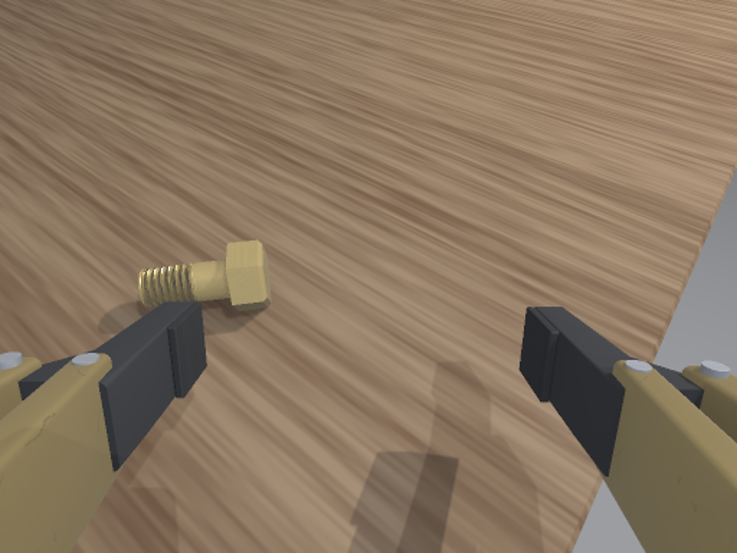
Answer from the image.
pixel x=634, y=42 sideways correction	right by 9.0 inches
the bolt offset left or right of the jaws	left by 2.3 inches
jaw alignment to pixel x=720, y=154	right by 8.3 inches, up by 1.8 inches
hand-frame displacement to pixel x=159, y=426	left by 2.7 inches, down by 1.5 inches, forward by 0.5 inches
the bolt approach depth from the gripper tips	1.8 inches
